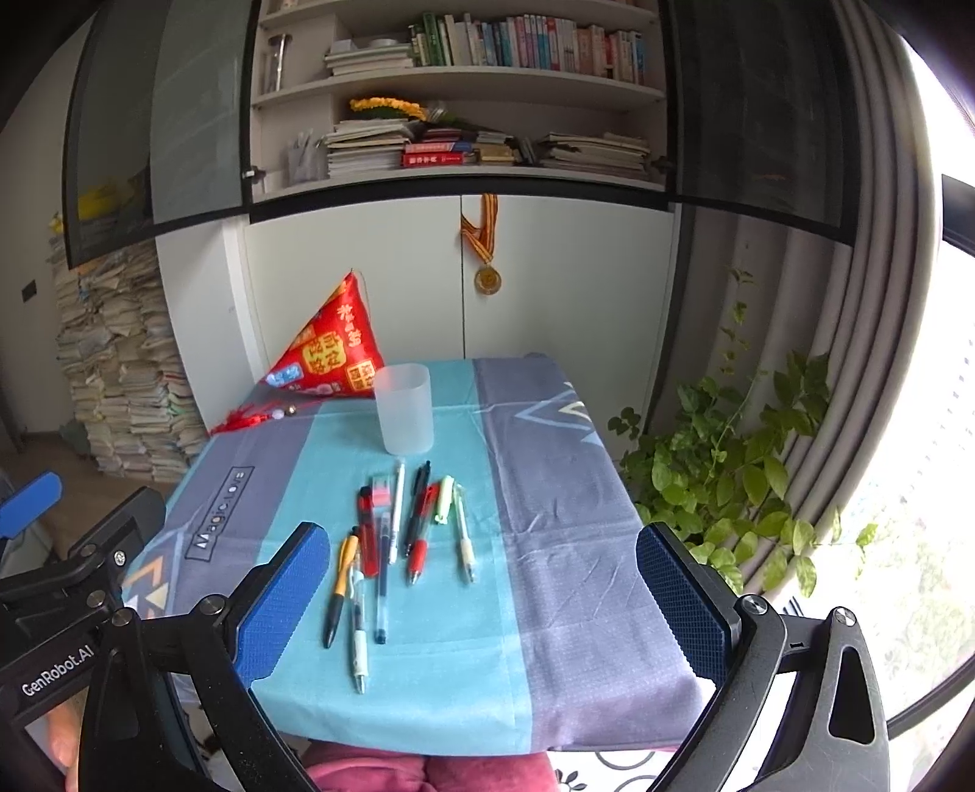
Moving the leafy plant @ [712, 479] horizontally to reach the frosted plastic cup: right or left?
Left.
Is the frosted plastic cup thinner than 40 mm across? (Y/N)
N.
